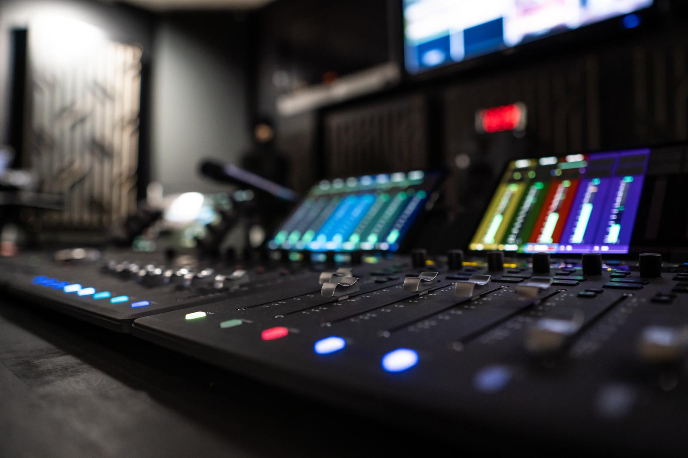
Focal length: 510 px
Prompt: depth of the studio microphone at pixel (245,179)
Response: ~95 cm

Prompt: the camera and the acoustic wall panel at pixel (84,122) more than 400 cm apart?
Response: no

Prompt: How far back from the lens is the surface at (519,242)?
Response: ~61 cm

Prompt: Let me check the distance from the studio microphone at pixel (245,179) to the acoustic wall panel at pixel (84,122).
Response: ~213 cm

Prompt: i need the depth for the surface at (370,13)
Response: ~178 cm

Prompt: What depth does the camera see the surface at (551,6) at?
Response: ~99 cm

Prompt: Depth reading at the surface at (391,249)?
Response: ~72 cm

